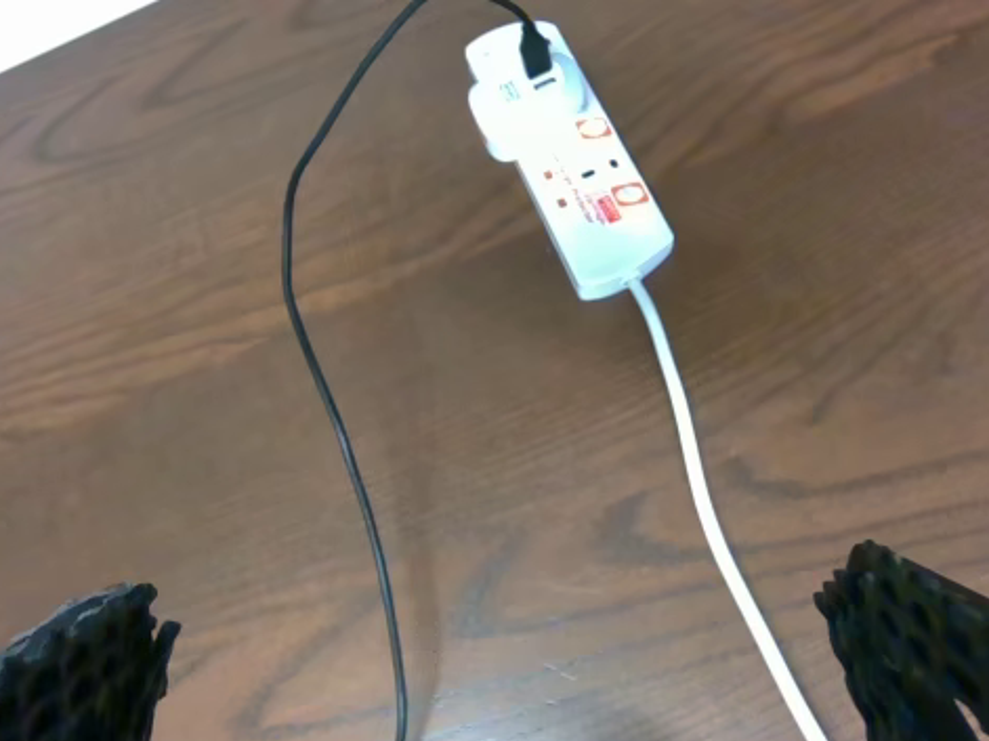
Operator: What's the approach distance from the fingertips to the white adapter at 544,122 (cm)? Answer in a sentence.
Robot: The approach-axis offset between the TCP and the white adapter at 544,122 is 36.8 centimetres.
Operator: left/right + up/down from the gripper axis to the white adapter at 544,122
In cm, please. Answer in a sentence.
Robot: You point straight at the white adapter at 544,122 after moving 4.3 centimetres right and 3.9 centimetres up.
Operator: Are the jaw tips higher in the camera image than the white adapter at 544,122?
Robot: No.
